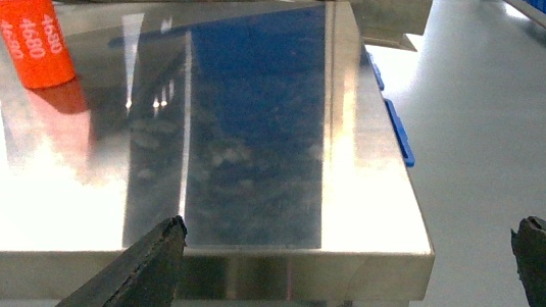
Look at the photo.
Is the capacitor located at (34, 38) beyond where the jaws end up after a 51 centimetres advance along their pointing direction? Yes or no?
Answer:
No
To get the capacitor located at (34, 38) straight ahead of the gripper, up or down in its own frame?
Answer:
Down
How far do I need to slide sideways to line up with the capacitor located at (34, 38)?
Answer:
Left 26.1 centimetres
